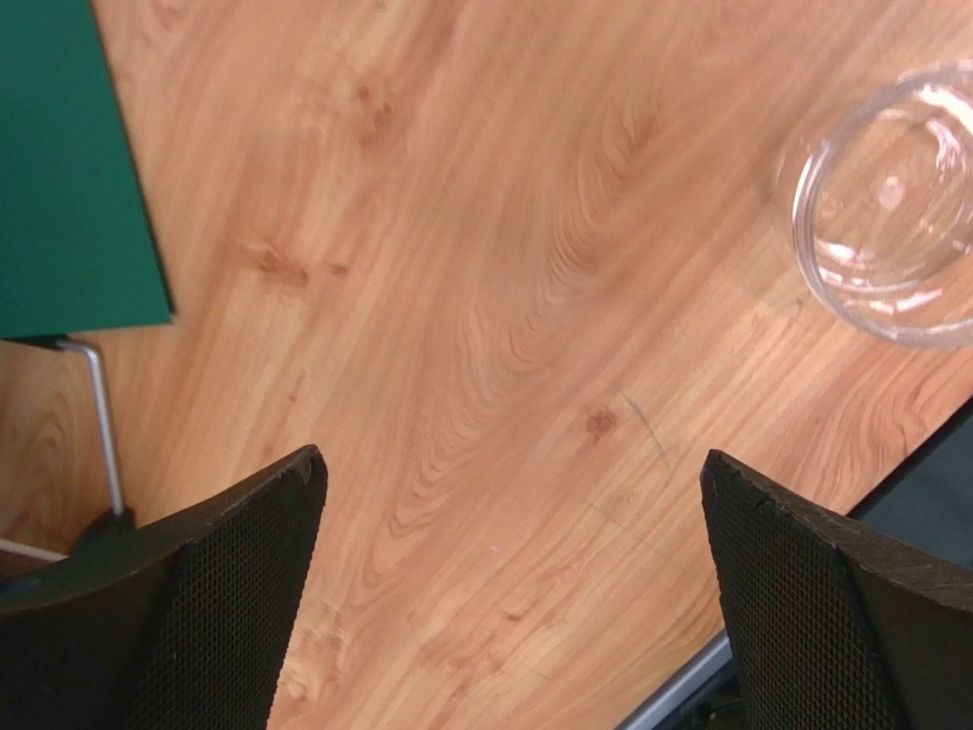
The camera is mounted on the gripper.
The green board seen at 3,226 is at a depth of thirty-one centimetres.
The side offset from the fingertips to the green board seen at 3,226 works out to twenty-five centimetres to the left.
